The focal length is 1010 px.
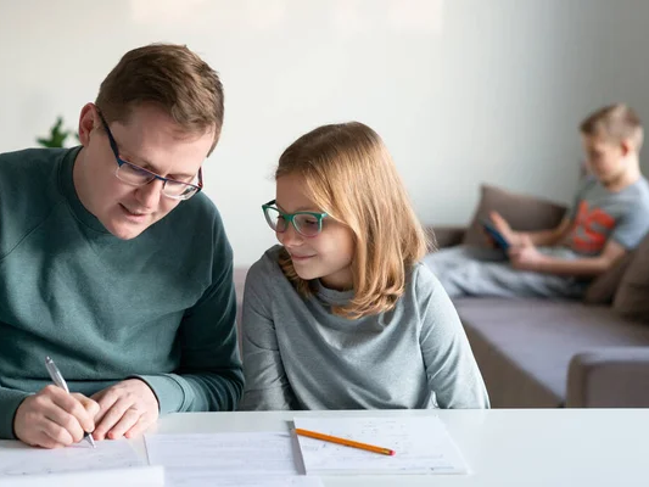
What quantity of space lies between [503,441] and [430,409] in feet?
0.61

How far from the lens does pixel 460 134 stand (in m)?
4.99

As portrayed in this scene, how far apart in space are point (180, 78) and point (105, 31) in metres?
3.38

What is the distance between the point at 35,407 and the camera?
54.3 inches

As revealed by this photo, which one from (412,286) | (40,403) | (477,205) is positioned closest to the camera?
(40,403)

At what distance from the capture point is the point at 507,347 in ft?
10.5

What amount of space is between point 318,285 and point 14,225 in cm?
54

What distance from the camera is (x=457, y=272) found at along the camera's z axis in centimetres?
395

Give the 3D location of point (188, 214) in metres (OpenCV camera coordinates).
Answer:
(-0.23, -0.05, 1.71)

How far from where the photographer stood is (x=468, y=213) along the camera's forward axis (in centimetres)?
507

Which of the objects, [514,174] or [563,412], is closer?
[563,412]

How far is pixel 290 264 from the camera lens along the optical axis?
181 centimetres

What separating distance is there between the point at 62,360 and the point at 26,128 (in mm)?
3302

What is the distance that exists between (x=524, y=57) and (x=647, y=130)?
71cm

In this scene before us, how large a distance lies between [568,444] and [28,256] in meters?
0.87

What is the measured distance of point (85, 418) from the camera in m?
1.37

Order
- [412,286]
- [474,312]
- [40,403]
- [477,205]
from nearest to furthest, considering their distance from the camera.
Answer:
1. [40,403]
2. [412,286]
3. [474,312]
4. [477,205]

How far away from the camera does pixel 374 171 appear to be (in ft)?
5.74

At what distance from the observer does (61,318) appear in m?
1.59

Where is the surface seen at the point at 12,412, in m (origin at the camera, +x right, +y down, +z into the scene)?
(-0.43, 0.23, 1.40)

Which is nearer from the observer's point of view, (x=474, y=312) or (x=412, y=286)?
(x=412, y=286)

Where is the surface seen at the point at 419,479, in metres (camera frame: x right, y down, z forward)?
(0.12, 0.31, 1.31)

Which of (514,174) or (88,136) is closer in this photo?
(88,136)
